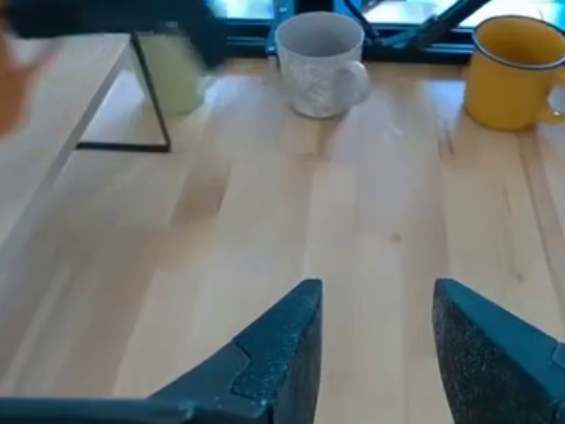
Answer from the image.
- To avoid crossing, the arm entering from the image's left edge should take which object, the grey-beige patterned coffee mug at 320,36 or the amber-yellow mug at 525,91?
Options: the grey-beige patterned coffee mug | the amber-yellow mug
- the grey-beige patterned coffee mug
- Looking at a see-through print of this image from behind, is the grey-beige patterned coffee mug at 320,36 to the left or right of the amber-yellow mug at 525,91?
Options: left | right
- right
